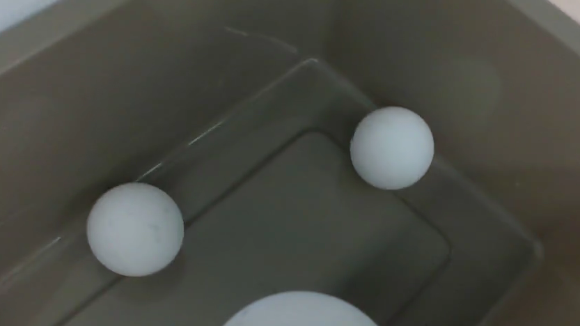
If a cloth were dragged sideways across the view toward the right, which would be the final one it met, the plain ball seen at <393, 143> or the white table tennis ball seen at <136, 223>? -> the plain ball
If the plain ball seen at <393, 143> slid into the white table tennis ball seen at <136, 223>, which way would the white table tennis ball seen at <136, 223> get knocked from the camera's view, left or right? -> left
